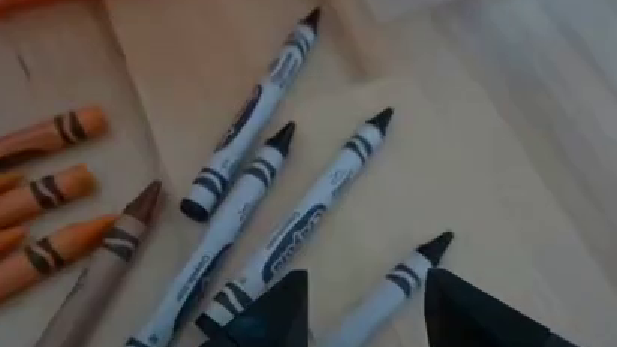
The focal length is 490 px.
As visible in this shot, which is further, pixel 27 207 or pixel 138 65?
pixel 138 65

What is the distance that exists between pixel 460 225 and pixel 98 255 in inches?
4.18

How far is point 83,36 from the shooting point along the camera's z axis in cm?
17.2

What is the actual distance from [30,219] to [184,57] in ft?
0.236

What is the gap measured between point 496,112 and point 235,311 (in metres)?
0.113

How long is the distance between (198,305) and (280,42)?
9.8 cm

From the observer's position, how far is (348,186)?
152 millimetres

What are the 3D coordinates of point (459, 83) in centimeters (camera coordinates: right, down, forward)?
(5.5, -3.3, 17.7)

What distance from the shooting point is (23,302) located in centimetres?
12.7

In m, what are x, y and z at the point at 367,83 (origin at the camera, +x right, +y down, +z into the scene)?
(0.021, -0.032, 0.173)

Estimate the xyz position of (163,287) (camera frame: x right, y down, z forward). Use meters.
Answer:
(-0.039, 0.031, 0.132)

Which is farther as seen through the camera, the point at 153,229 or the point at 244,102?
the point at 244,102

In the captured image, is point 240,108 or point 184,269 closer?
point 184,269

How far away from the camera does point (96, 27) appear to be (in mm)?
174

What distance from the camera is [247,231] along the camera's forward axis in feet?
0.467

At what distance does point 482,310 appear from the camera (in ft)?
0.261

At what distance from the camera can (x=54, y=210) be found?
141mm

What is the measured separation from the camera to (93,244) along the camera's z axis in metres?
0.135

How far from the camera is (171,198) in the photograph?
145 millimetres

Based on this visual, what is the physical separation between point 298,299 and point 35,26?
0.146m

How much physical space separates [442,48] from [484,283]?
91 millimetres
